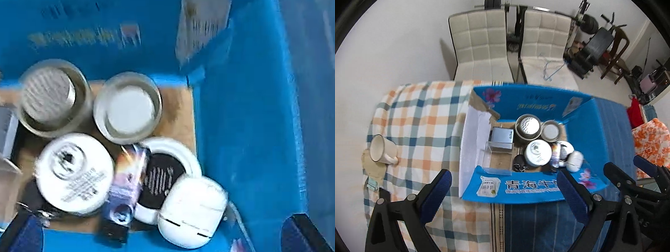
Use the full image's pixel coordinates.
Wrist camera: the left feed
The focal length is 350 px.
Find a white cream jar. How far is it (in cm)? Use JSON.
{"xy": [76, 174], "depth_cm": 28.6}
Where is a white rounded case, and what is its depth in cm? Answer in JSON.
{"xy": [192, 205], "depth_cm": 25.0}
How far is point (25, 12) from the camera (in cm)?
28.7
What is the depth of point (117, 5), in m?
0.28
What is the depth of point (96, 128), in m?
0.33
